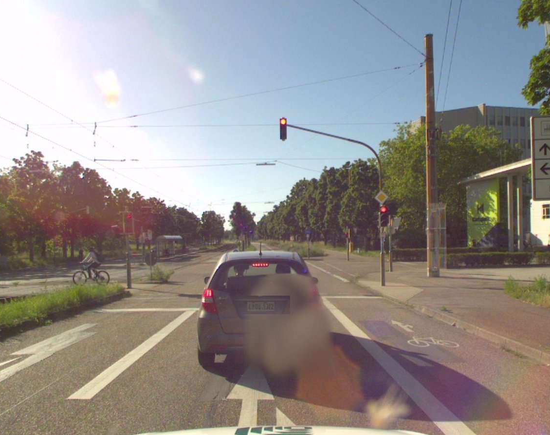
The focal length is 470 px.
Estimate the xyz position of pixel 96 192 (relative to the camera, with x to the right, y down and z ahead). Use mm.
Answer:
(-25924, -3383, 68334)

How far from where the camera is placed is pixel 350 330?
870 centimetres

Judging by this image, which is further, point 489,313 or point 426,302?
point 426,302

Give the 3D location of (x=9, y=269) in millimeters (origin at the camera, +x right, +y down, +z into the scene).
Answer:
(-27176, 5294, 47721)

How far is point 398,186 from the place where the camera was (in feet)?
192

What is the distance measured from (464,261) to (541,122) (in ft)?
75.0

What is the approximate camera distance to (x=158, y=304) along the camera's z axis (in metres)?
13.3

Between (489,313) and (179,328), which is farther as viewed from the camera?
(489,313)

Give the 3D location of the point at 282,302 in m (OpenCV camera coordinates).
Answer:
(0.09, 1.05, 5.76)

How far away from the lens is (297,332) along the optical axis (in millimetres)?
5708

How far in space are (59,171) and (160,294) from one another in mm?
67530

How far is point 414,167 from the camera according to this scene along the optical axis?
58296mm

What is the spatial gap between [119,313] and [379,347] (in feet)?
22.5

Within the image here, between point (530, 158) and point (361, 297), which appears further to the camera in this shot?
point (361, 297)

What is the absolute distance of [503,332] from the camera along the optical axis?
25.6ft

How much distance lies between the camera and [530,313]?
10.0 meters

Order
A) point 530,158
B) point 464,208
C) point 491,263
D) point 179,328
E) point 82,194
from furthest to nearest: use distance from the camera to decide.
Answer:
point 82,194
point 464,208
point 491,263
point 530,158
point 179,328

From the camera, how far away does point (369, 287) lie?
18540mm

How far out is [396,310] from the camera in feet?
38.2

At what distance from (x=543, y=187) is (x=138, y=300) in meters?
11.3

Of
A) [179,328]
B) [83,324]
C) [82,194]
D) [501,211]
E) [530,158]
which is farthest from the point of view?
[82,194]

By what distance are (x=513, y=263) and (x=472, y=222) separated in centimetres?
2057

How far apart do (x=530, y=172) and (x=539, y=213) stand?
79198 mm
